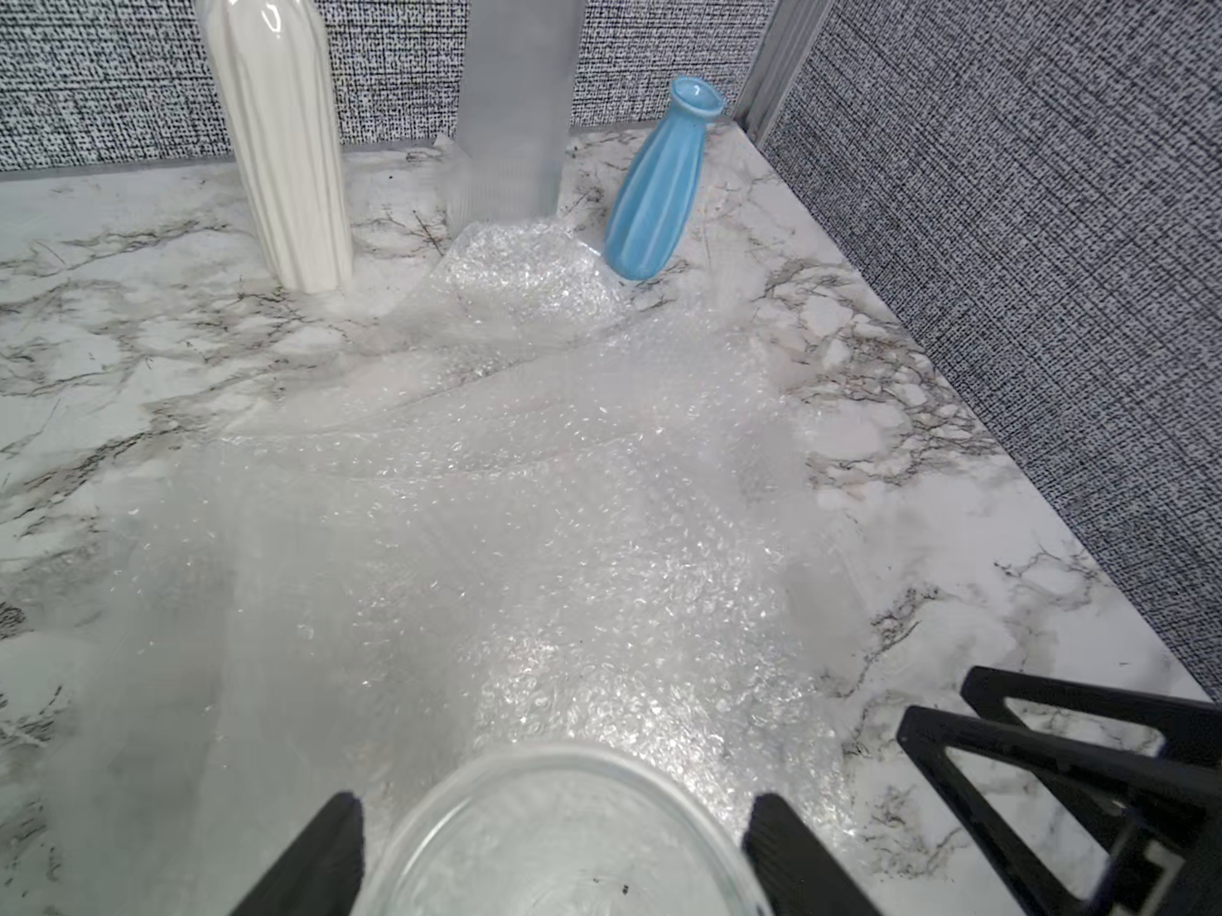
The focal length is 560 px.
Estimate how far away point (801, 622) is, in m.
0.347
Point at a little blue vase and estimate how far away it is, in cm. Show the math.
Location: (649, 215)
Endpoints: (630, 166), (696, 190)
Apparent span = √((696 − 630)² + (190 − 166)²) = 70 px
Real span ≈ 5.0 cm
Depth = focal length × real span / apparent span = 560 × 5.0 / 70 = 40.0 cm
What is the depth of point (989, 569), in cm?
39.7
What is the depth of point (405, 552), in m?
0.314
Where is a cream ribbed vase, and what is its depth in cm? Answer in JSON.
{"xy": [263, 36], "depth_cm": 26.5}
